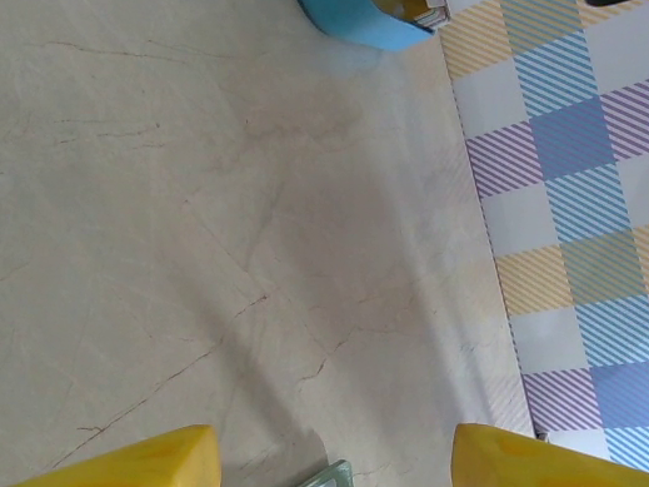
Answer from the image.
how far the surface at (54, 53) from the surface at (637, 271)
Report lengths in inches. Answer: 27.1 inches
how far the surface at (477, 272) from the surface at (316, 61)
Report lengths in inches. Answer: 12.9 inches
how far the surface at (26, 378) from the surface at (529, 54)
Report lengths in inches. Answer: 28.3 inches
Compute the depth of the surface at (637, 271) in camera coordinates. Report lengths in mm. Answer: 631 millimeters
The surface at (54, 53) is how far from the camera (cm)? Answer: 16.8 centimeters
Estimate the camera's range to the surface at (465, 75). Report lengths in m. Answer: 0.723 meters
